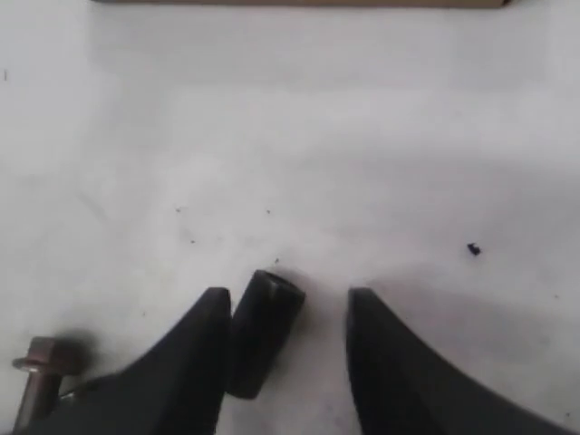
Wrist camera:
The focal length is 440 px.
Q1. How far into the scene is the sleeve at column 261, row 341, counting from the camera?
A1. 0.131 m

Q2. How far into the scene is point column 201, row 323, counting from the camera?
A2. 0.094 m

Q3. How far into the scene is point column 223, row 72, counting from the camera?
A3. 0.164 m

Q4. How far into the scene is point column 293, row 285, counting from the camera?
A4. 0.146 m

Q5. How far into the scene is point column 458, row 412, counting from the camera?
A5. 0.066 m

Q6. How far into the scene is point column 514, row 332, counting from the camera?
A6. 0.139 m

